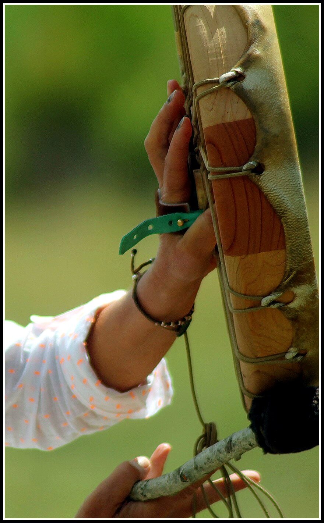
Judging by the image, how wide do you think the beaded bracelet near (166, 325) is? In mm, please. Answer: 67 mm.
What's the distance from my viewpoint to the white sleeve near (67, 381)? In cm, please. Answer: 122.8 cm.
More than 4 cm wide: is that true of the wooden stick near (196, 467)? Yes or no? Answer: No.
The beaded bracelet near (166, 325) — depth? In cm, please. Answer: 111.7 cm.
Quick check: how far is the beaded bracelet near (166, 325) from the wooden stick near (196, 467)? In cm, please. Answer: 19.1 cm.
